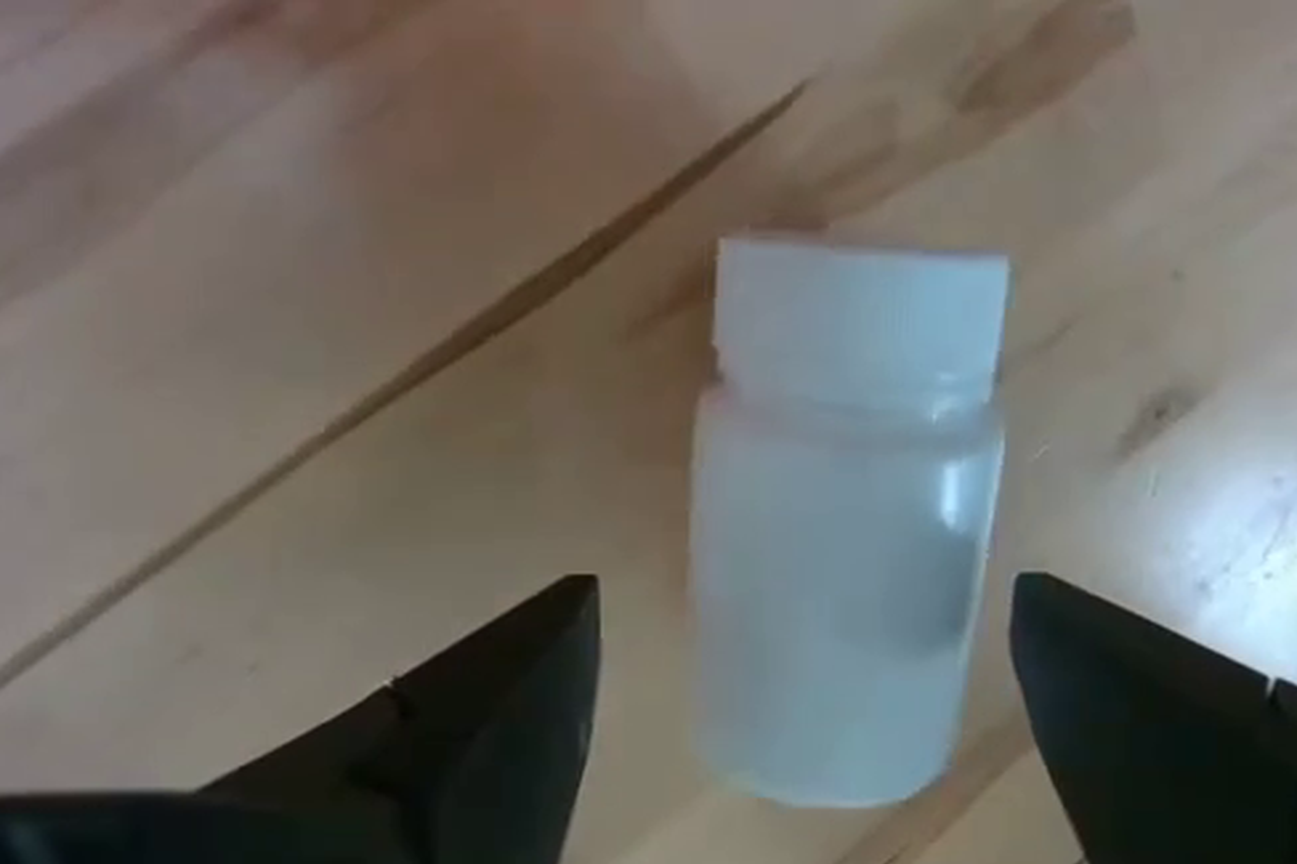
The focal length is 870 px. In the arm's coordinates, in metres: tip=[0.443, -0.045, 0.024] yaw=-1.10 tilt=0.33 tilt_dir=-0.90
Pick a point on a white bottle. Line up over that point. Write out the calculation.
White bottle: pixel (846, 533)
Spot straight below the gripper: (827, 620)
Error right in the image ~ 0.000 m
Error up in the image ~ 0.013 m
Image right, in the arm's axes = (cos(yaw), sin(yaw)) = (cos(-1.10), sin(-1.10)) = (0.454, -0.891)
Image up, in the arm's axes = (-sin(yaw), cos(yaw)) = (0.891, 0.454)
Move = error right * image right + error up * image up = 0.000 * (0.454, -0.891) + 0.013 * (0.891, 0.454) = (0.012, 0.006) m
Target = tip + move = (0.443, -0.045) + (0.012, 0.006) = (0.455, -0.039) m
Length of the move = sqrt(0.012**2 + 0.006**2) = 0.013 m
Lined up to begin with (within 0.02 m)? 0.013 < 0.02, so yes
